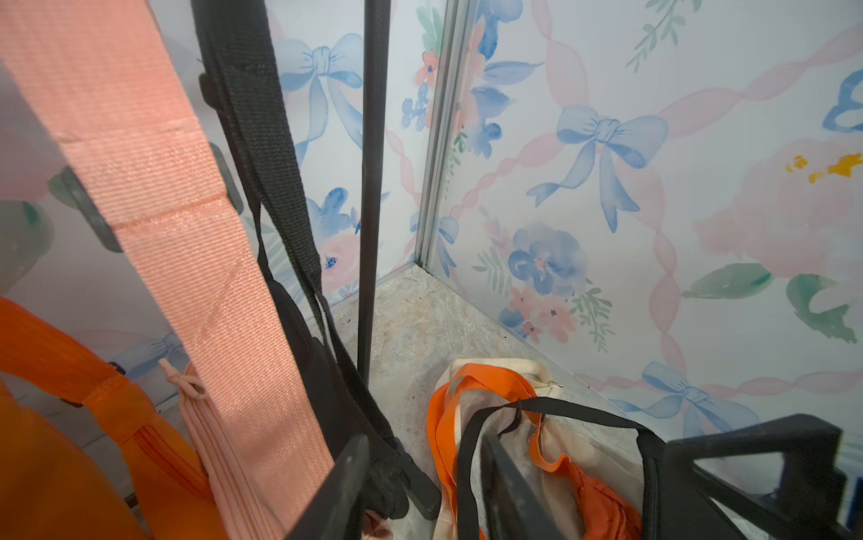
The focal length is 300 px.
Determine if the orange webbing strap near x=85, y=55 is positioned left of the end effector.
yes
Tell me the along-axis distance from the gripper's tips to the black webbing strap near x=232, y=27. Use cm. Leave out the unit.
8.2
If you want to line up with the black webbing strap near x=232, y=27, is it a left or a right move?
left
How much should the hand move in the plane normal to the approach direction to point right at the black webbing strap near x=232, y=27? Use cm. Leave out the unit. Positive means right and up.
(-7.4, 11.5)
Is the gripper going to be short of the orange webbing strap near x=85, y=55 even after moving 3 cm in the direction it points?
yes
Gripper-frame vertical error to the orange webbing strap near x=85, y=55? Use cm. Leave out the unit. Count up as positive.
10.2
